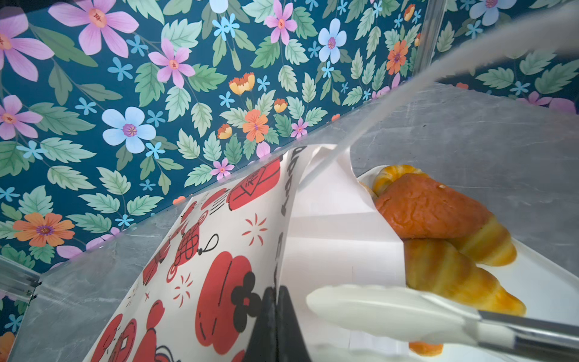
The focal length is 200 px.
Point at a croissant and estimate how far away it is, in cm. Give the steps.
Location: (390, 172)
Opposite edges: (373, 185), (415, 168)
Size in the image = √((415 - 373)² + (185 - 168)²) = 45 px
Physical size ≈ 7.4 cm
Depth = focal length · physical size / size in the image = 200 · 7.4 / 45 = 32.9 cm
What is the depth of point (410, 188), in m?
0.272
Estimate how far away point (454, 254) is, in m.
0.247
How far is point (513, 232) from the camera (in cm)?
29.3
